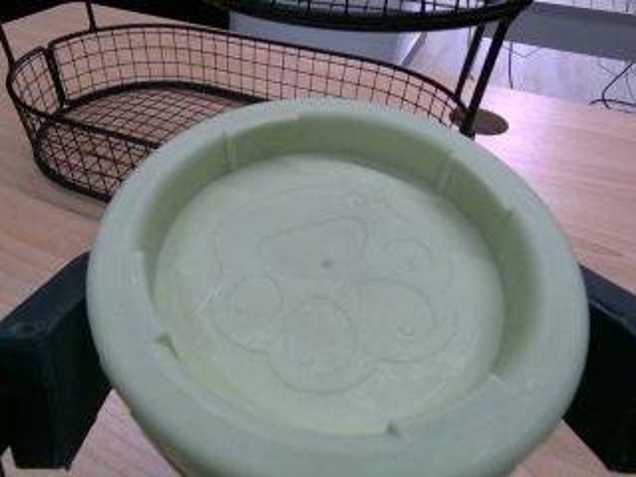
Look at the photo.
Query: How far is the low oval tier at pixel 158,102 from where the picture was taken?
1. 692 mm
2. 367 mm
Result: 2. 367 mm
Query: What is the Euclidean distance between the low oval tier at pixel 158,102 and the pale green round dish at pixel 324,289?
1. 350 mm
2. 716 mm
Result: 1. 350 mm
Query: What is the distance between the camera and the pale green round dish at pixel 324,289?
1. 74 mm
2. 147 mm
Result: 1. 74 mm
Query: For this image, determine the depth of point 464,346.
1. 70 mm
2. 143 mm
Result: 1. 70 mm
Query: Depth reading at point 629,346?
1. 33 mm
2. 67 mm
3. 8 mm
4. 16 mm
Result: 2. 67 mm
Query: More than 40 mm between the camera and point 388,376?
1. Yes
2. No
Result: 1. Yes
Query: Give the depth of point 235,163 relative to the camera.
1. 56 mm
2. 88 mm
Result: 2. 88 mm
